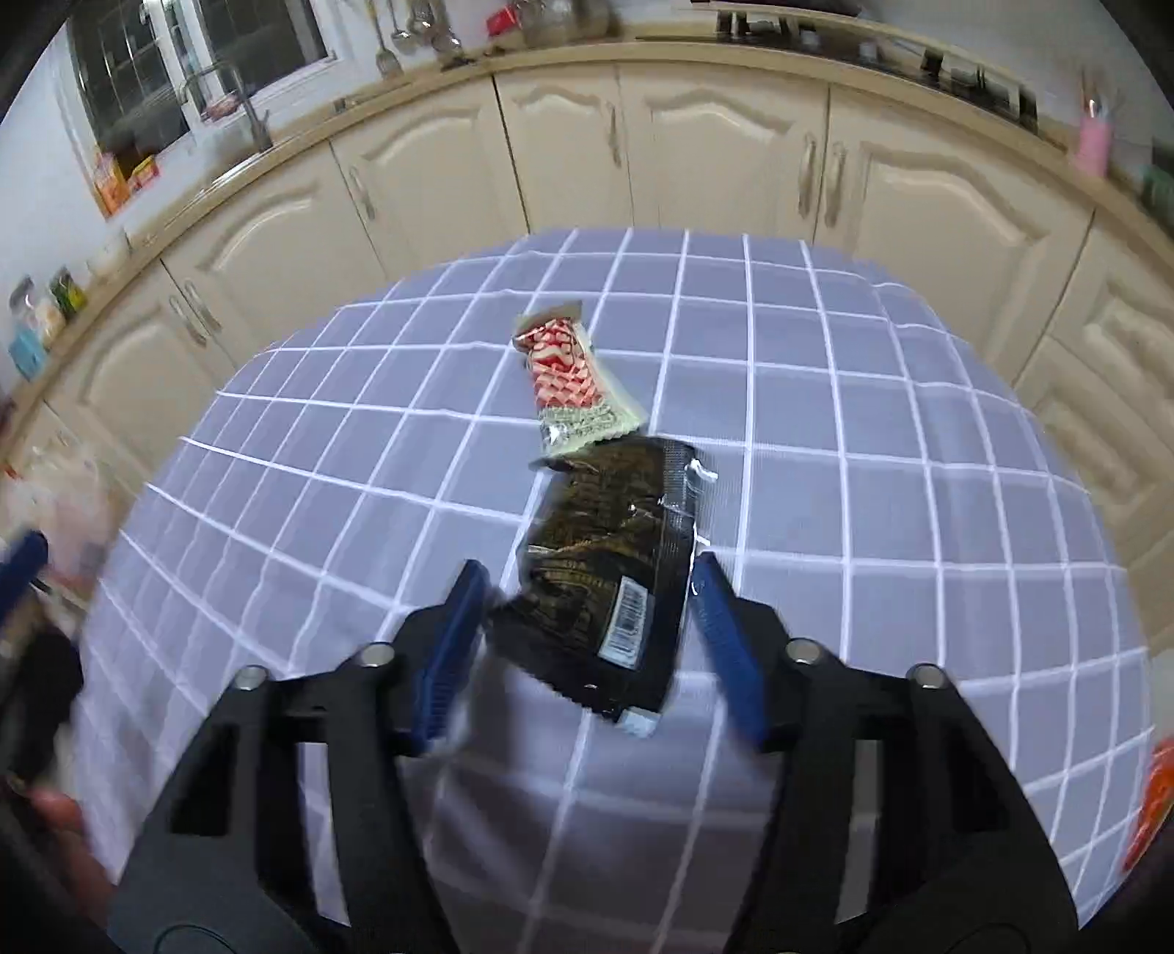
Please check if the dark wrapper's width goes beyond 4.3 inches. True or false?
Answer: False.
Could you estimate how far the dark wrapper is from the camera?
Answer: 4 inches.
